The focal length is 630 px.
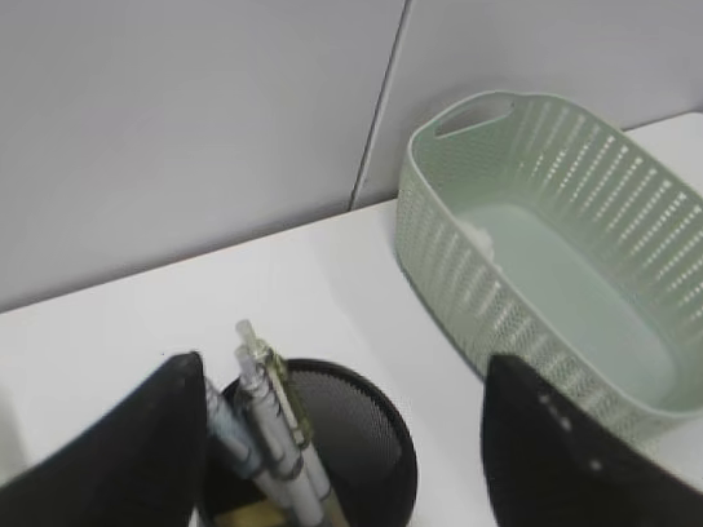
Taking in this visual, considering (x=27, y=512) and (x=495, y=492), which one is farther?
(x=495, y=492)

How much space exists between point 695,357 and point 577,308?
72 millimetres

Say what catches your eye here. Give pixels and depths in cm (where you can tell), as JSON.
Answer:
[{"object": "white scrap", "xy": [474, 234]}, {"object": "holder", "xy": [368, 438], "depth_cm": 27.4}, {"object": "pens", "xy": [292, 460], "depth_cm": 25.4}]

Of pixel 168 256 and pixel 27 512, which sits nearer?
pixel 27 512

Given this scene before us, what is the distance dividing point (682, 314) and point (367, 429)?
23.9 centimetres

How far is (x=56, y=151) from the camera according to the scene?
0.29 m

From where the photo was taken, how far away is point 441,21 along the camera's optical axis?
352mm

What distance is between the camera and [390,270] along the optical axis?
42.4 cm

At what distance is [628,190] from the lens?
0.41 meters

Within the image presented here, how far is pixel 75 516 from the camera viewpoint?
6.9cm

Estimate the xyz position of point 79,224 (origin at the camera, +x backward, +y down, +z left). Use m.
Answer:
(-0.338, -0.021, 0.146)

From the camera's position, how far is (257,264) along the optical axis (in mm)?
408

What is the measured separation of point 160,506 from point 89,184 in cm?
26.0

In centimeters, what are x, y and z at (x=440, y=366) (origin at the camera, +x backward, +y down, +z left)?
(-38.7, 6.1, -5.3)

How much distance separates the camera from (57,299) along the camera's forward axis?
1.210 feet

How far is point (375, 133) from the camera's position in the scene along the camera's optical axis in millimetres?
405

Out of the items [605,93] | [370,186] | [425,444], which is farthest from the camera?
[605,93]

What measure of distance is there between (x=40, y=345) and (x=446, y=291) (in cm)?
22.9
